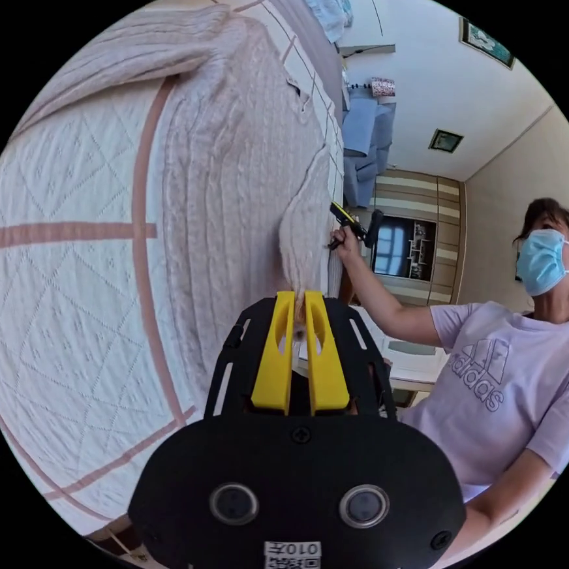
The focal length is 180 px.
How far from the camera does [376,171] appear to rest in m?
2.440

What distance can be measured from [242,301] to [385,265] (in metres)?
3.665

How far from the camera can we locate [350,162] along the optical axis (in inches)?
62.07

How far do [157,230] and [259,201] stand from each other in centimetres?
14.3

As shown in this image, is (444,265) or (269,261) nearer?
(269,261)

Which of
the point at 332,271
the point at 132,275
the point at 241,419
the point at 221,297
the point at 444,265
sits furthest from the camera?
the point at 444,265

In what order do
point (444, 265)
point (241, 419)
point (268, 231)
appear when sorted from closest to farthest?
point (241, 419) < point (268, 231) < point (444, 265)

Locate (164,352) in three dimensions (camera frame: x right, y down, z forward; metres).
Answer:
(-0.099, 0.054, 0.126)

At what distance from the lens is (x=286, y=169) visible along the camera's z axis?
27.9cm

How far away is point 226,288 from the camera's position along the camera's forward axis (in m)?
0.193

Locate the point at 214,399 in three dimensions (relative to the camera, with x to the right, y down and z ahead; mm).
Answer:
(-28, 44, 60)

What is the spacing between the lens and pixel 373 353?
0.074 m

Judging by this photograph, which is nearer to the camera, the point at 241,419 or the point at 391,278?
the point at 241,419

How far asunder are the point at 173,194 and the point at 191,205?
2.1 centimetres

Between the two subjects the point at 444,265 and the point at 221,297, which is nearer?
the point at 221,297

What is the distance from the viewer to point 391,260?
3.214m

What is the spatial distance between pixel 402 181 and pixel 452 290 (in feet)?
7.654

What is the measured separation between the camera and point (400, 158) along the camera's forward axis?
7.719ft

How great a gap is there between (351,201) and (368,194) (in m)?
0.454

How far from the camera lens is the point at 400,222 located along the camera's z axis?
305.2 cm

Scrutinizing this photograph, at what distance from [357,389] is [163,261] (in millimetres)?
148

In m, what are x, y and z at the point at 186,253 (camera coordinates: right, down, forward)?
(-0.083, -0.027, 0.141)

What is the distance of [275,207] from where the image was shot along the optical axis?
10.40 inches
